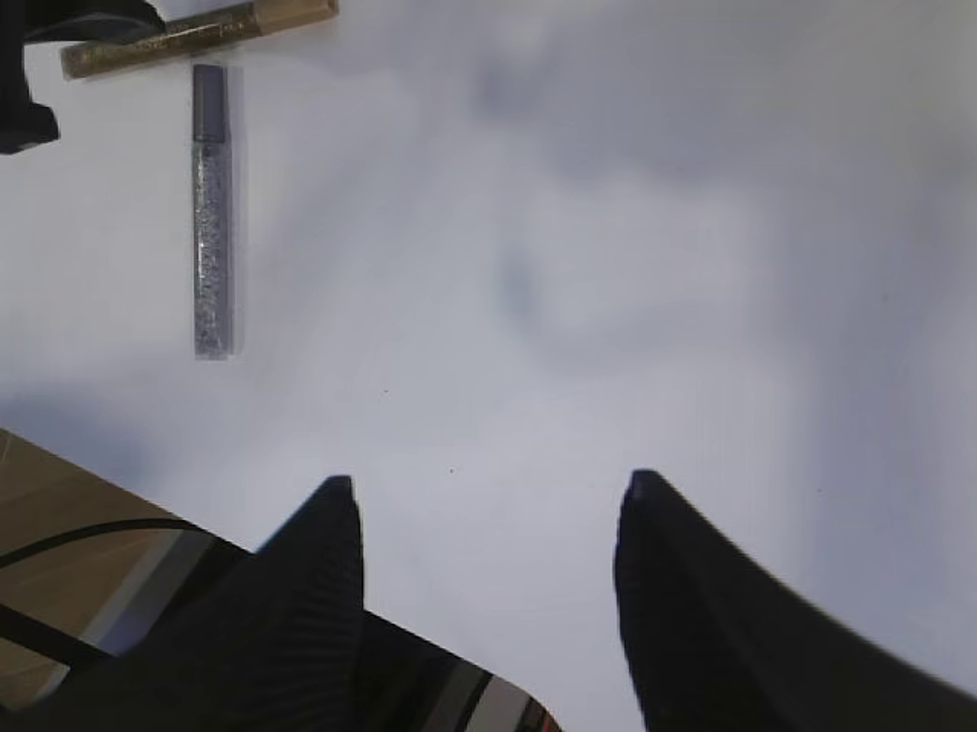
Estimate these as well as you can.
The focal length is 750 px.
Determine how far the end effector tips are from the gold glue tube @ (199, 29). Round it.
Estimated at 29 centimeters.
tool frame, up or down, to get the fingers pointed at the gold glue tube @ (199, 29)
Move up.
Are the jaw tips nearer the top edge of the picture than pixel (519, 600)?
Yes.
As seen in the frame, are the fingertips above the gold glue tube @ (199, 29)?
No.
